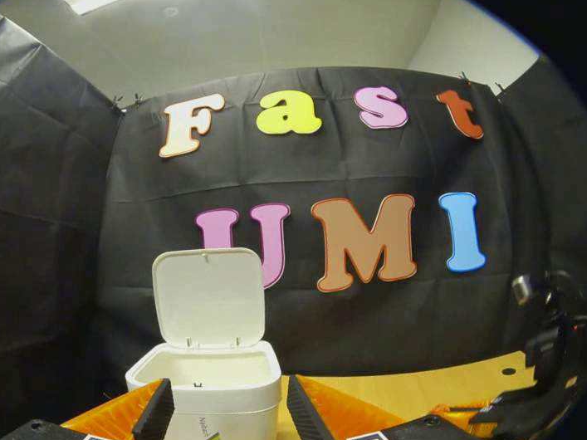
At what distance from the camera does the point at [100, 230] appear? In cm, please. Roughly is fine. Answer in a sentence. That's 81 cm.
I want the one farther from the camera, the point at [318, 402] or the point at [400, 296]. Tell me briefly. The point at [400, 296], by depth.
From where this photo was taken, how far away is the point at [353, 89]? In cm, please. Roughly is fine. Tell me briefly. Looks like 88 cm.
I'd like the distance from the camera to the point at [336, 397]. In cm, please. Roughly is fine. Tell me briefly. 10 cm or so.
